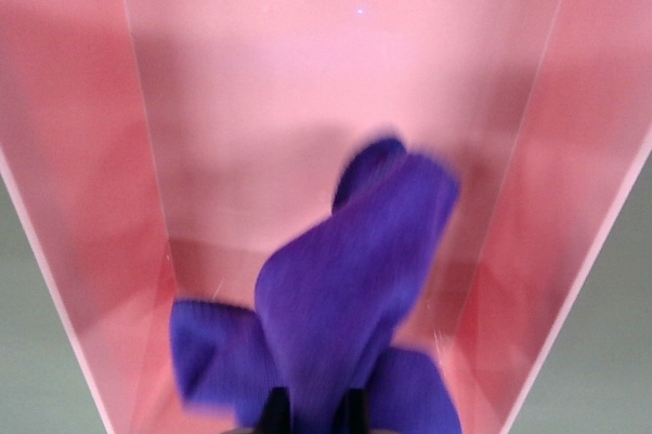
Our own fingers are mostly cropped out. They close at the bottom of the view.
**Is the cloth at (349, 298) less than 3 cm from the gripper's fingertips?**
No

